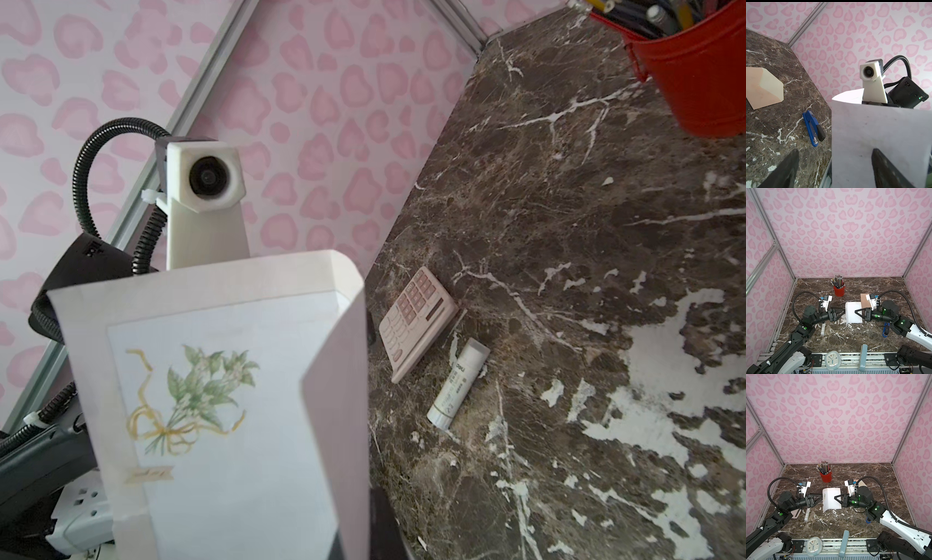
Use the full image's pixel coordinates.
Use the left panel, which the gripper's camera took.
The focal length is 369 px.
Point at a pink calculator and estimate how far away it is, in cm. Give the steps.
Position in the image: (415, 321)
Edges: (387, 355), (442, 284)
Size in pixels = √((442 - 387)² + (355 - 284)²) = 90 px
True size ≈ 11.8 cm
Depth = focal length · true size / size in pixels = 369 · 11.8 / 90 = 48.4 cm
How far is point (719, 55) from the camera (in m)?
0.264
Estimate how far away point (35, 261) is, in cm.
56.5
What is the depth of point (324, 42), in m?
0.677
